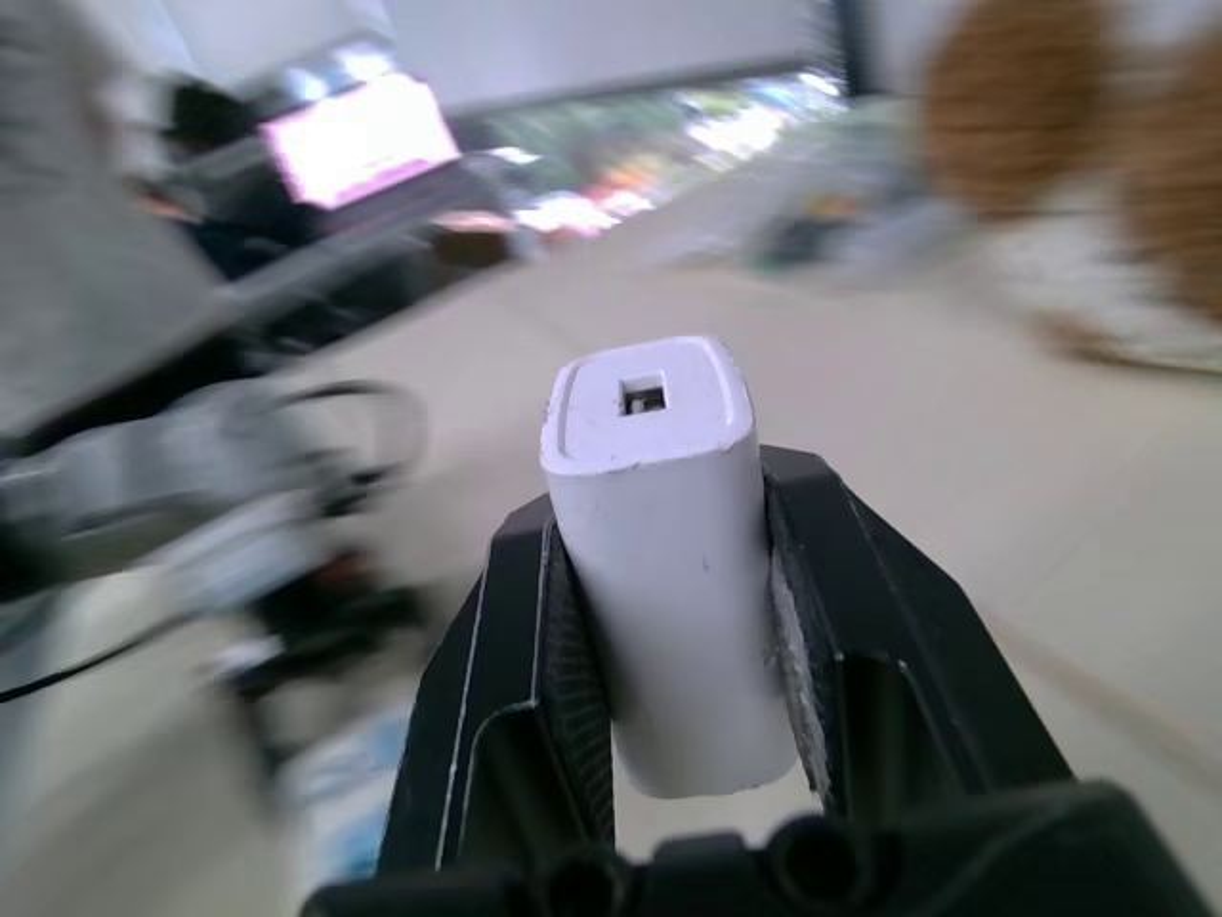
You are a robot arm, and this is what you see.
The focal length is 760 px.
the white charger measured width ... 0.019 m
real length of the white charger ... 0.054 m
